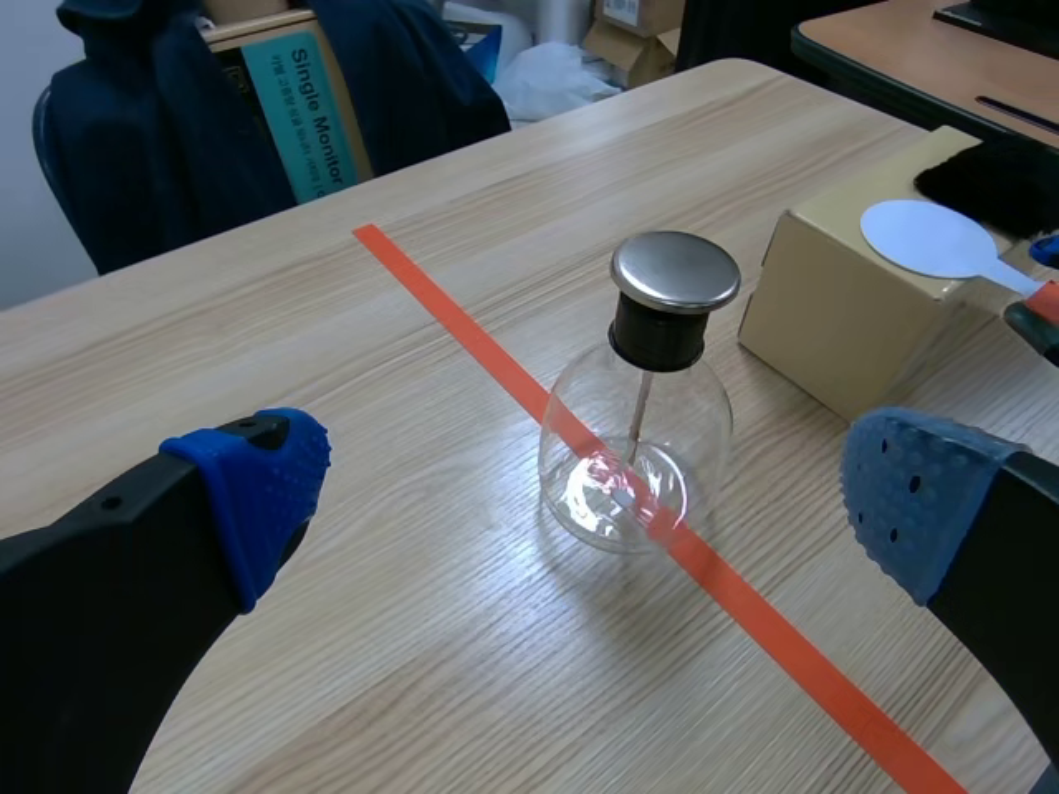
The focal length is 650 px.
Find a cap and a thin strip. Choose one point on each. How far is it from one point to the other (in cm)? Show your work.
Cap: pixel (674, 277), depth ≈ 24.1 cm
Thin strip: pixel (902, 760), depth ≈ 27.4 cm
Offset in the image plane ≈ 22.5 cm
Depth offset = 27.4 - 24.1 = 3.3 cm
Distance = sqrt(offset in the image plane^2 + depth offset^2) = sqrt(22.5^2 + 3.3^2) = 22.7 cm
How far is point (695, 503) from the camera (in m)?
0.322
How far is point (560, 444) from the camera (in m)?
0.306
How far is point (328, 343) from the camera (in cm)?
43.8
